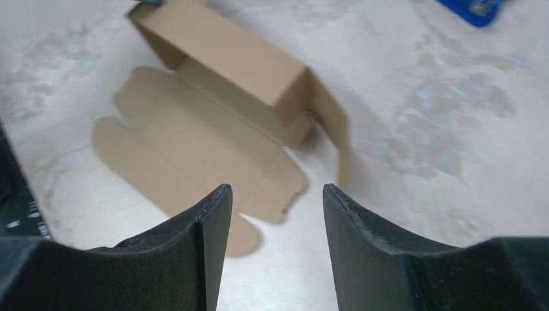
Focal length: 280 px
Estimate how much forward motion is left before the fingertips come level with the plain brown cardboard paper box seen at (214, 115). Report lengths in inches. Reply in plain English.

The along-axis distance from the fingertips to the plain brown cardboard paper box seen at (214, 115) works out to 6.8 in.

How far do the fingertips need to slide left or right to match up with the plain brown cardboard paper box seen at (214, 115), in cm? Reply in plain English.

In the left-right direction, the plain brown cardboard paper box seen at (214, 115) is displaced from the claw by 7.7 cm to the left.

